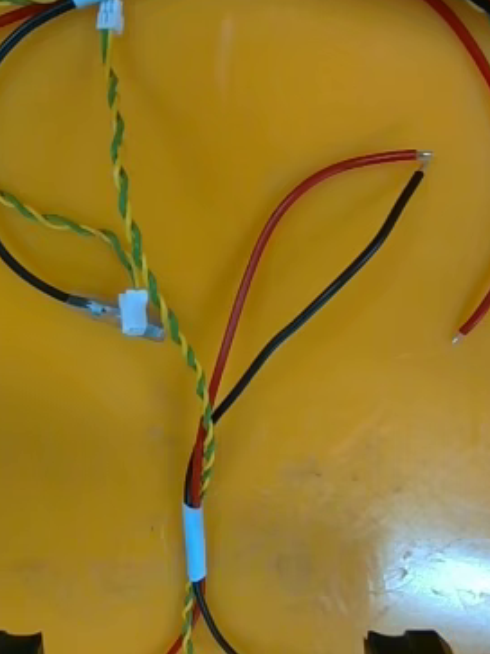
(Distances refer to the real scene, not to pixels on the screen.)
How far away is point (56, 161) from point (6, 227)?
18 mm

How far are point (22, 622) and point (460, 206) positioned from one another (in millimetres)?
152

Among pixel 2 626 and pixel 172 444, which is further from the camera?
pixel 2 626

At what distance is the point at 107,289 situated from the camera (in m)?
0.150

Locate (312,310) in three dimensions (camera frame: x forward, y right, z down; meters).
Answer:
(0.154, 0.014, -0.004)

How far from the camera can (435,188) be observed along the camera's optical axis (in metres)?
0.144

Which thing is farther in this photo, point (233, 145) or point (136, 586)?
point (136, 586)

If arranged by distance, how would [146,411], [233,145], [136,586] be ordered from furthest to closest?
1. [136,586]
2. [146,411]
3. [233,145]

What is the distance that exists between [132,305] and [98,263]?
0.014m

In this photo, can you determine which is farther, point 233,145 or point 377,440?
point 377,440

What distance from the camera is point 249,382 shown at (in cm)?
16.1

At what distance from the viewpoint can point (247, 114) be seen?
13.8cm

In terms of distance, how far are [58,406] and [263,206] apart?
0.066m

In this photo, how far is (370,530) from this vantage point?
177 millimetres

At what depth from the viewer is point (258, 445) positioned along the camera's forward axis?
16.7cm

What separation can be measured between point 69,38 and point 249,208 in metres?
0.048

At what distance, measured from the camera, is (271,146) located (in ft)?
0.460

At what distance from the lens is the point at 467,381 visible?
0.529ft

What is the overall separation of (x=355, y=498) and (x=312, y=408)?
27 mm

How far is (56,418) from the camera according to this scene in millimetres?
163

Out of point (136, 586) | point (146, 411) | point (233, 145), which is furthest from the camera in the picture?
point (136, 586)

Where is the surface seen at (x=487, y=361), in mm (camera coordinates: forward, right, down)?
(159, 53, 7)

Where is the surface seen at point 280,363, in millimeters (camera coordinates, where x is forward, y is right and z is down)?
(159, 8, 8)
